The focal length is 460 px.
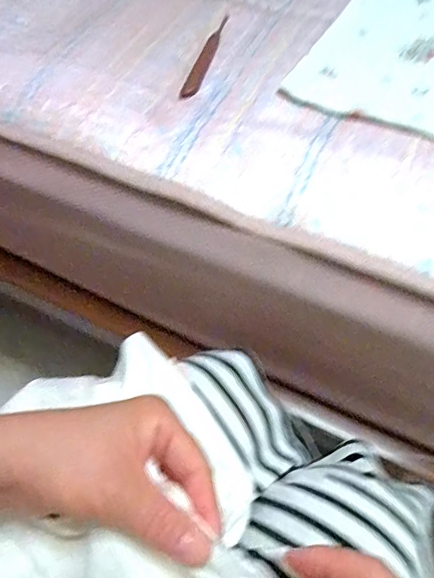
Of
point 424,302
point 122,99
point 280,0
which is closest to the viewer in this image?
point 424,302

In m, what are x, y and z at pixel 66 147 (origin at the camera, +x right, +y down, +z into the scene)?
(-0.122, -0.115, 0.373)

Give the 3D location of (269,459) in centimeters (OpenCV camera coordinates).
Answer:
(3.7, 12.1, 32.7)

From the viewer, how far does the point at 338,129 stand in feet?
1.156

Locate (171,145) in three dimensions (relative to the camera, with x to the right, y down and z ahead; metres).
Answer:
(-0.036, -0.113, 0.363)

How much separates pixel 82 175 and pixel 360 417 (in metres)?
0.312

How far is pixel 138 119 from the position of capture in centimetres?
37.5

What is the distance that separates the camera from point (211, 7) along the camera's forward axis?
1.458ft

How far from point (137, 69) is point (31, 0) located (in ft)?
0.624

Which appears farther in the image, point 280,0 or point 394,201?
point 280,0

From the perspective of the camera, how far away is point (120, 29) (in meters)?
0.421

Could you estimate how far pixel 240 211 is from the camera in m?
0.337

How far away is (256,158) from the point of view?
348 millimetres

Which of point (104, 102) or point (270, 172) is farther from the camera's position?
point (104, 102)

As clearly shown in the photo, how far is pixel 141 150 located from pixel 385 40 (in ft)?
0.777

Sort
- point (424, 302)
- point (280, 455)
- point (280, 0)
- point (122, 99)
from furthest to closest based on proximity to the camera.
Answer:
1. point (280, 0)
2. point (122, 99)
3. point (280, 455)
4. point (424, 302)

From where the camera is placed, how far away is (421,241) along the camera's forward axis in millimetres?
304

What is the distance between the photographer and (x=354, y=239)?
1.024ft

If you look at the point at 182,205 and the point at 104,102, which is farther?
the point at 104,102

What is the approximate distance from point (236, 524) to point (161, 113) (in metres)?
0.310

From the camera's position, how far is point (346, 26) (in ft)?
1.360

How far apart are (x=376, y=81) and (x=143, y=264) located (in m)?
0.251

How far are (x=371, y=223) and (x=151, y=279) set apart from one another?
0.698 feet
